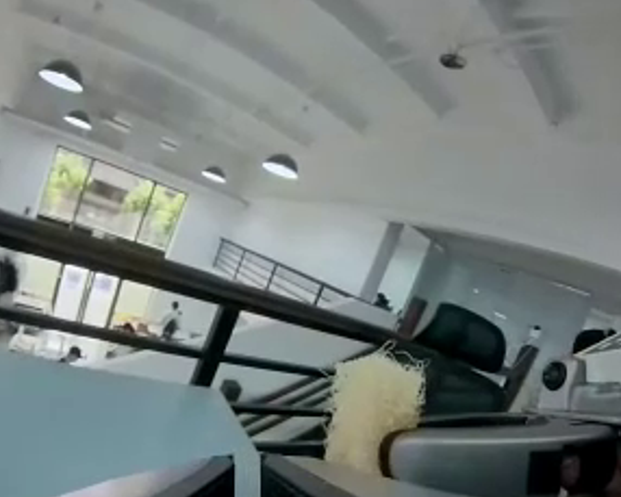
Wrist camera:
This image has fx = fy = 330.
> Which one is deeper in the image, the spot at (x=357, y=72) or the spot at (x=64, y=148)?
the spot at (x=64, y=148)
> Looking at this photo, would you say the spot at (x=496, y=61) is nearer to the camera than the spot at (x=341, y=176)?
yes
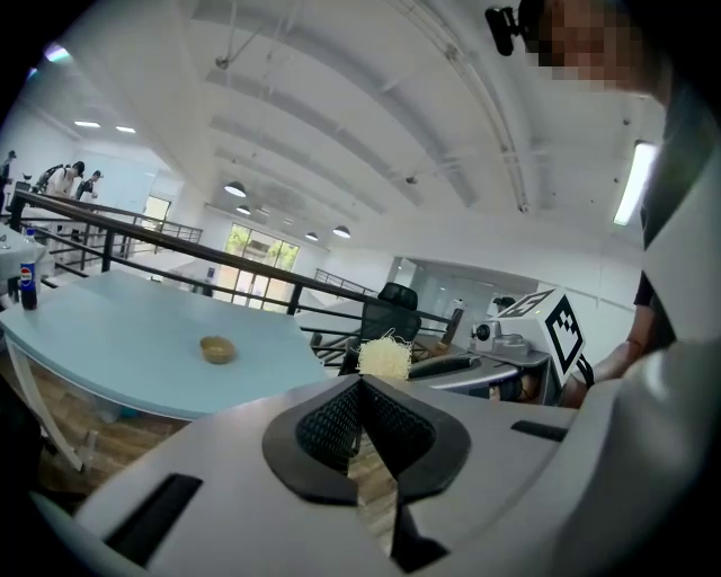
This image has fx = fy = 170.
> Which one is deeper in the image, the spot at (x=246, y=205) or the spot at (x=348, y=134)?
the spot at (x=246, y=205)
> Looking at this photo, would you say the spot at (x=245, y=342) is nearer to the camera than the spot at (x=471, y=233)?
yes
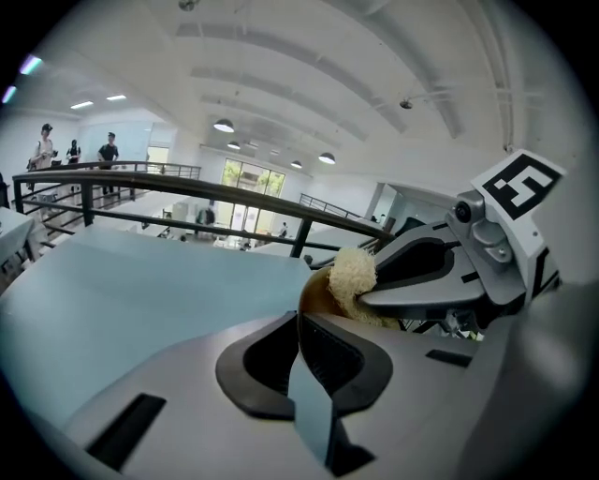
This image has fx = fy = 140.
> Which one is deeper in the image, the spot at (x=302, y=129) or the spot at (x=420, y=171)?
the spot at (x=302, y=129)
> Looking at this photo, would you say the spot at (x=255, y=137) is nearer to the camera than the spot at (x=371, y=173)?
no
